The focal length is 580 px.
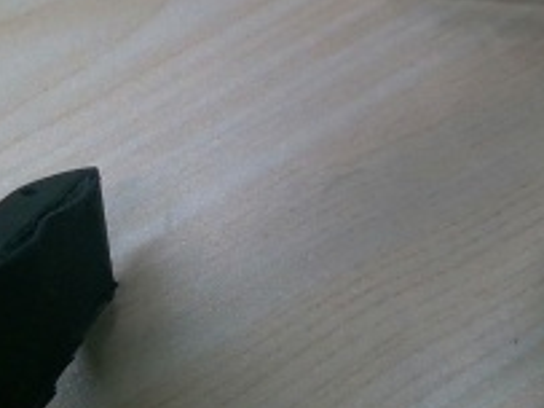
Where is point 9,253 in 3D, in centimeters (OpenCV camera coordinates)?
(-3.0, 0.6, 7.0)

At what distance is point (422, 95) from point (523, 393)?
5.9 cm

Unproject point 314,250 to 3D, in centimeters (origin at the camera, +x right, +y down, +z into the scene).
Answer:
(0.8, 0.8, 10.6)

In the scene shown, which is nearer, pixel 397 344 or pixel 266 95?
pixel 397 344

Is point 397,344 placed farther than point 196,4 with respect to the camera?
No

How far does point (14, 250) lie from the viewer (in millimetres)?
71

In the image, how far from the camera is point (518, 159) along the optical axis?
4.30 inches

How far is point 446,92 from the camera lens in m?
0.116

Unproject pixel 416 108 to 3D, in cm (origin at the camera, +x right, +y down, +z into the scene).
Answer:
(3.0, -1.9, 11.5)

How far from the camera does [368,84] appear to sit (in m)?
0.118

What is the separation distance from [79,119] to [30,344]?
0.060 m

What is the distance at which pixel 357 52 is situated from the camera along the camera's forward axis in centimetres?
12.2

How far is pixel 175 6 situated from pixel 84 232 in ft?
0.219

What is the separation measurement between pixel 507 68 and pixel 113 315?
9.1 centimetres

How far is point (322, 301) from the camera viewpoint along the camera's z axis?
0.338ft

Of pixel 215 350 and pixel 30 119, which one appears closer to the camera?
pixel 215 350

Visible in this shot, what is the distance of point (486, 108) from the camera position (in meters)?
0.114

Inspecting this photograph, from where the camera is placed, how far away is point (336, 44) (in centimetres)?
12.3

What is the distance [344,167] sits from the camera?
112 mm

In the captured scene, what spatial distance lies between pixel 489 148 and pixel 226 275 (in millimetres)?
56

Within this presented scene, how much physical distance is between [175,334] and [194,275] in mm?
11
